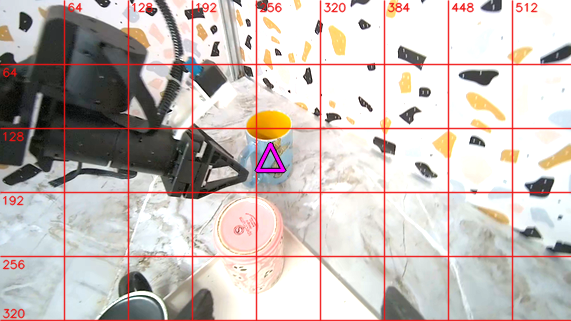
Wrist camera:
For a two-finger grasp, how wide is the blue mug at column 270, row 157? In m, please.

0.085 m

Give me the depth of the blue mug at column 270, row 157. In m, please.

0.434 m

